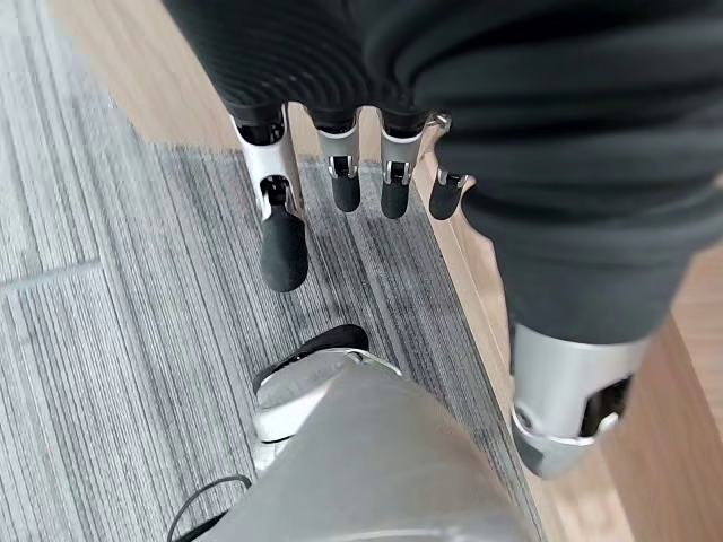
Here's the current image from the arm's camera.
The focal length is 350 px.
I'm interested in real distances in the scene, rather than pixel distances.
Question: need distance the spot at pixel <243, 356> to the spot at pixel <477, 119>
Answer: 0.529 m

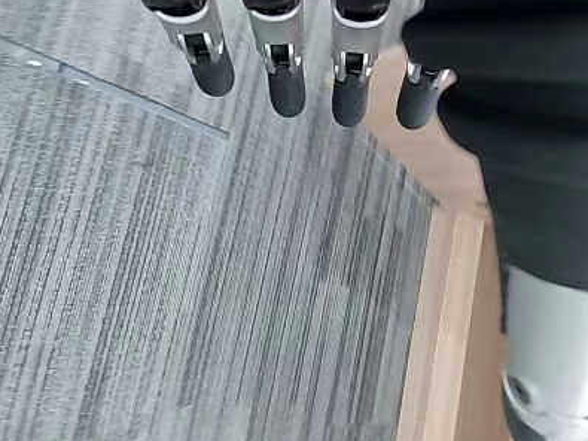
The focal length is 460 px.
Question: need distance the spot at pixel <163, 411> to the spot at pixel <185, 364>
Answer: 0.068 m

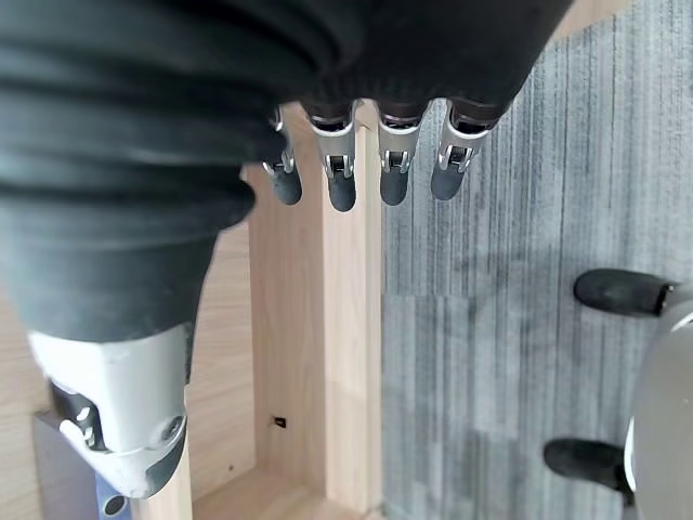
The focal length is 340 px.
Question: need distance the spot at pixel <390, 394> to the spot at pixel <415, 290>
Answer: 0.231 m

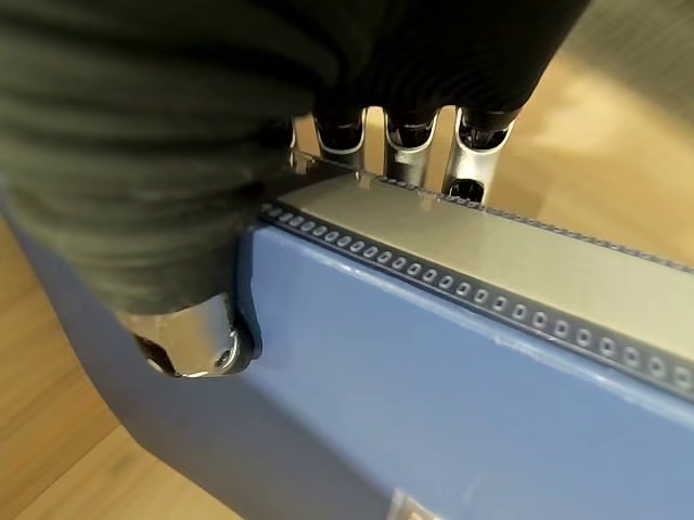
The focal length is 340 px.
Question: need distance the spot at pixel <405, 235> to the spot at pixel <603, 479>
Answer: 0.064 m

